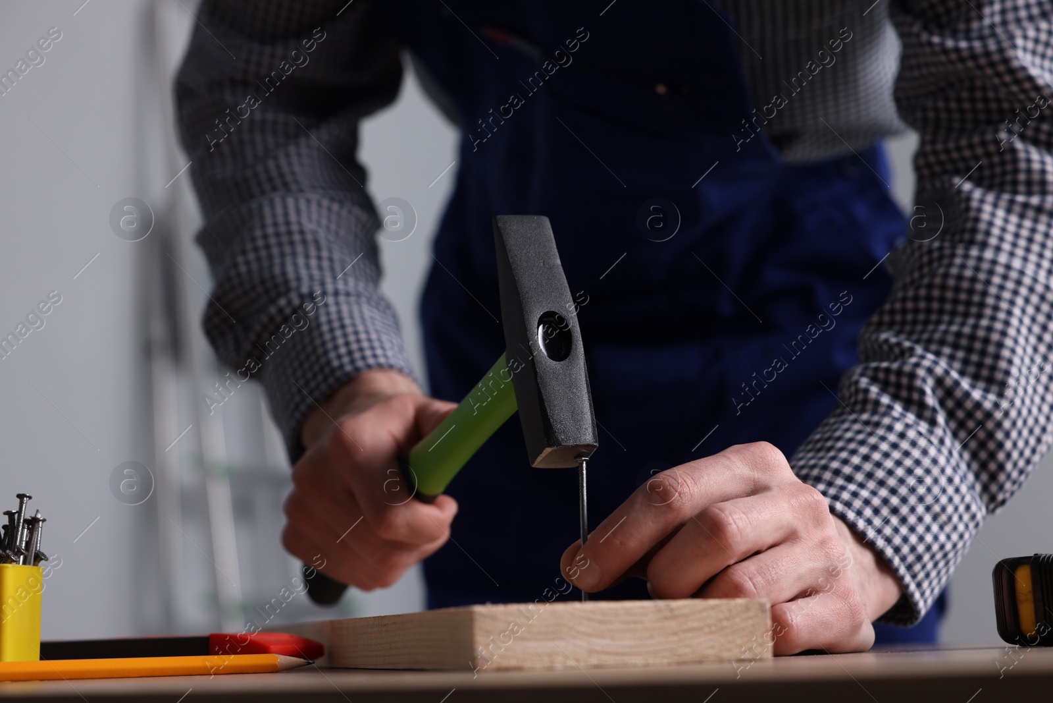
Relative to the camera, the wooden board sits at a depth of 45.4 centimetres.
Along its longest axis, the wooden board measures 16.8 centimetres.
Between the hammer and the green hammer handle at pixel [442, 453], the nearer to the camera turns out to be the hammer.
